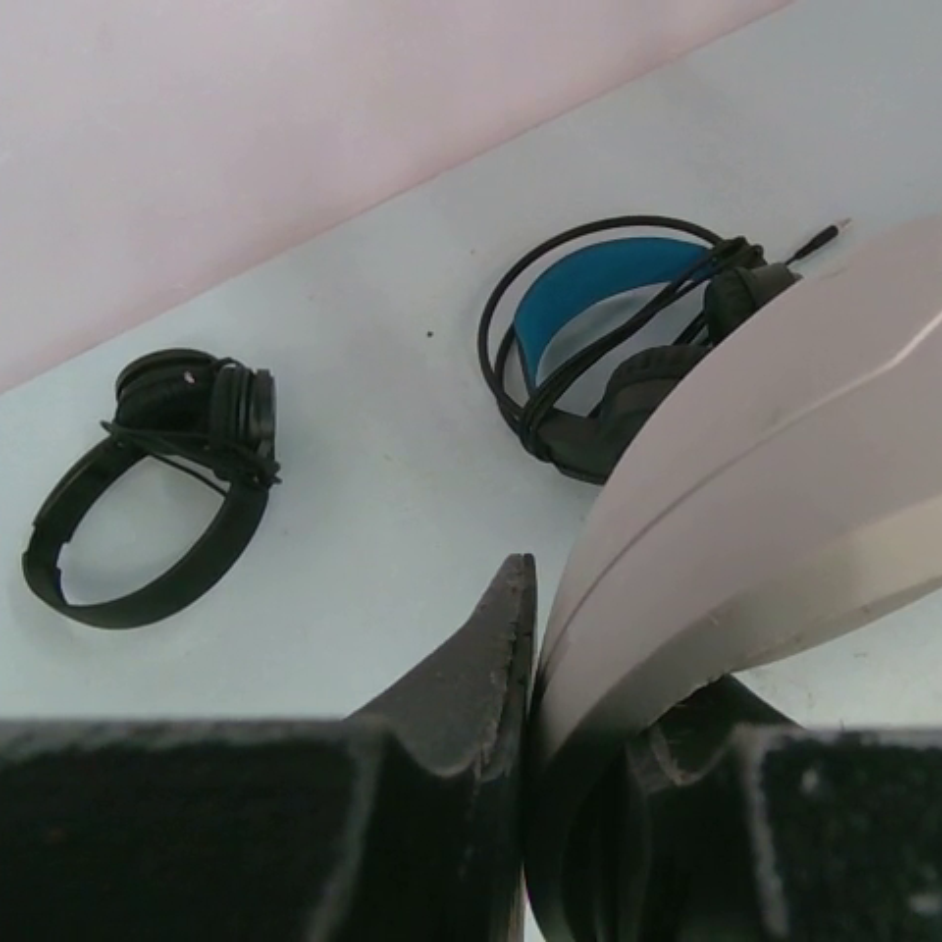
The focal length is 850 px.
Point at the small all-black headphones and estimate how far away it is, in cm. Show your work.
Pixel: (207, 411)
Edges: (85, 622), (241, 364)
Apparent size = sqrt((241 - 85)**2 + (622 - 364)**2) = 301 px
Real size ~ 16.6 cm
Distance from the camera = focal length * real size / apparent size = 850 * 16.6 / 301 = 46.9 cm
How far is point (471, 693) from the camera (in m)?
0.086
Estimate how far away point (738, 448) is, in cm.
7.7
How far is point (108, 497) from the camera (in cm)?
53.9
